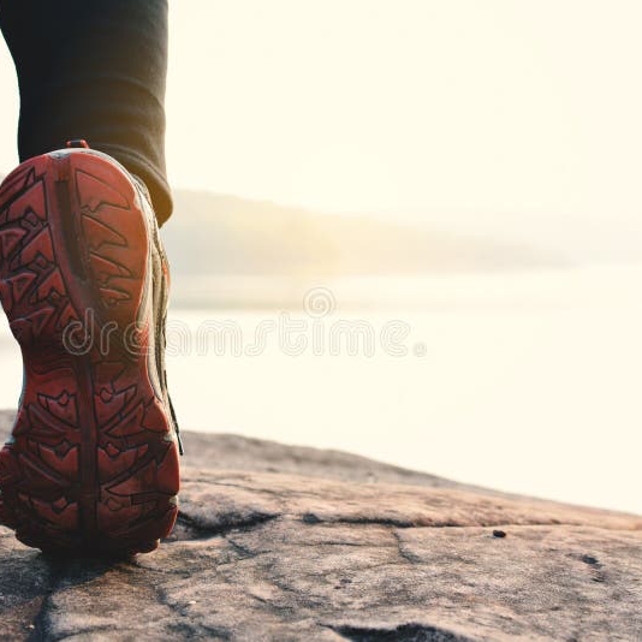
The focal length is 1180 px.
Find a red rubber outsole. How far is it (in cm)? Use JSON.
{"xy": [81, 388], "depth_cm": 65.1}
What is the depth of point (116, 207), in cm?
65.1
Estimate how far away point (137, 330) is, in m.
0.658
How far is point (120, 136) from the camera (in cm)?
72.7
